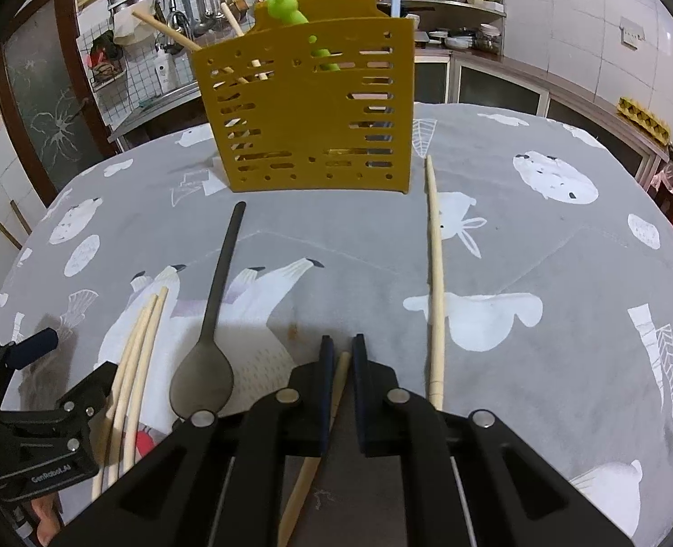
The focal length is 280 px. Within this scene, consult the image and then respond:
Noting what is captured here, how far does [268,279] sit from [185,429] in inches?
4.21

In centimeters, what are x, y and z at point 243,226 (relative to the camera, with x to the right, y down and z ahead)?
(-6.8, -3.4, 19.2)

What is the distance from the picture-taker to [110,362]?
126 millimetres

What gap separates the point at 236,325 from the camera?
14.0 cm

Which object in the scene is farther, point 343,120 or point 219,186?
point 219,186

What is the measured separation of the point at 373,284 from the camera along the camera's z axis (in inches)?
5.88

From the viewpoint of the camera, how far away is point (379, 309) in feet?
0.457

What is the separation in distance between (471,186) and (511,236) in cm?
5.8

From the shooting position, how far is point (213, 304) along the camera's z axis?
148mm

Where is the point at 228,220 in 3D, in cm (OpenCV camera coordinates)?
(-8.3, -4.0, 19.9)

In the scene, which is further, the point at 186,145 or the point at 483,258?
the point at 186,145

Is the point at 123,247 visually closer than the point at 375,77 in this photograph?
No

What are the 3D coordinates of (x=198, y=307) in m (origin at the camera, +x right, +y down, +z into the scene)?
(-0.083, 0.020, 0.151)

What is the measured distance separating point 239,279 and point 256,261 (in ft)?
0.052

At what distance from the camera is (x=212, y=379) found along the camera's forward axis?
0.390ft

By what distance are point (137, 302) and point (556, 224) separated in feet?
1.040

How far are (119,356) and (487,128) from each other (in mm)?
411

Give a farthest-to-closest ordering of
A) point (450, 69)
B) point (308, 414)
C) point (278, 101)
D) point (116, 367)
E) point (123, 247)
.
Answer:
point (450, 69) > point (123, 247) > point (278, 101) > point (116, 367) > point (308, 414)

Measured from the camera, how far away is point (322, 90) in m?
0.151

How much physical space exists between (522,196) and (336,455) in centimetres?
22.3

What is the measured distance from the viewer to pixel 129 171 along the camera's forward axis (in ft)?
1.013

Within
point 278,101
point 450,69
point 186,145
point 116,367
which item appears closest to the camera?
point 116,367

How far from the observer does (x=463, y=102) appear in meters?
1.116
